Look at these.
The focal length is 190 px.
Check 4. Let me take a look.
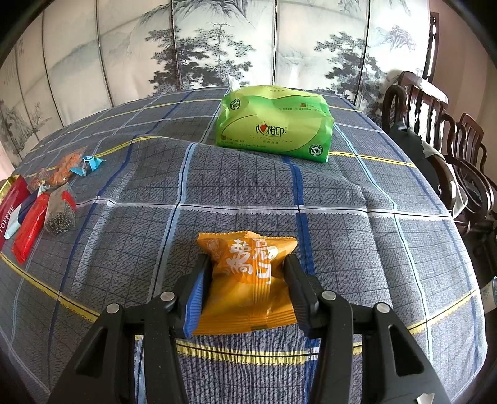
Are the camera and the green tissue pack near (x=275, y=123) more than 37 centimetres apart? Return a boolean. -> False
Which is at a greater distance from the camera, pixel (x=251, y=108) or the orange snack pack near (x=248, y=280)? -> Pixel (x=251, y=108).
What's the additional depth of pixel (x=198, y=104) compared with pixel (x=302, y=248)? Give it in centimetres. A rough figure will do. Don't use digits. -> Twenty-two centimetres.
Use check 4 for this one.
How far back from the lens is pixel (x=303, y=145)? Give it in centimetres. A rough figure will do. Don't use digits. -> Nineteen centimetres.
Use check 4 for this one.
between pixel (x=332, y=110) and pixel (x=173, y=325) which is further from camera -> Pixel (x=332, y=110).
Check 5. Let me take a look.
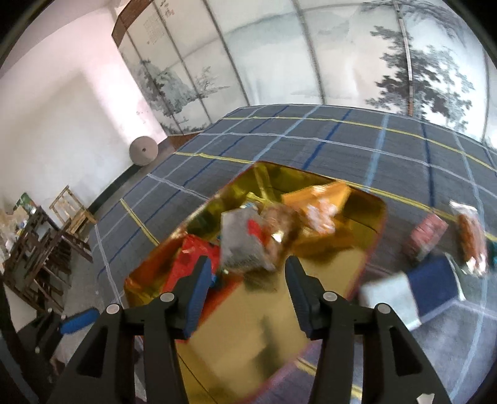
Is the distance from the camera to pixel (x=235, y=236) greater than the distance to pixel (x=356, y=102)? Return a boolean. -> False
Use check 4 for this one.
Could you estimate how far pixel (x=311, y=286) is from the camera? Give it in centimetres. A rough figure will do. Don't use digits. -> Eight centimetres.
